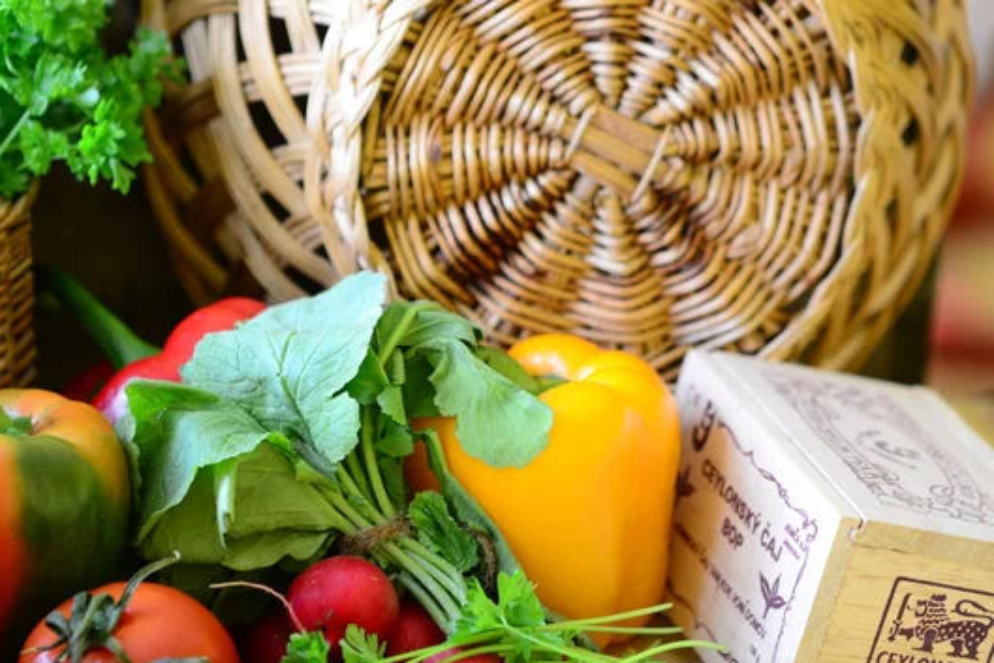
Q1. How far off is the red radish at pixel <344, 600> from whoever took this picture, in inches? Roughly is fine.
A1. Approximately 19 in

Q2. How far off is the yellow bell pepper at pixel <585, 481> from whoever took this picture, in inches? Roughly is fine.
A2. Approximately 21 in

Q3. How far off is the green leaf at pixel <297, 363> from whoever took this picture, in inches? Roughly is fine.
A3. Approximately 21 in

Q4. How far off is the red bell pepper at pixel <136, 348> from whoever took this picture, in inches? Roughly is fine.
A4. Approximately 24 in

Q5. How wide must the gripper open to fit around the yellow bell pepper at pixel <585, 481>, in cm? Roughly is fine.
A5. Approximately 8 cm

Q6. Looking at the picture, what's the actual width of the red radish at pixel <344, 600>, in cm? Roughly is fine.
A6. Approximately 3 cm

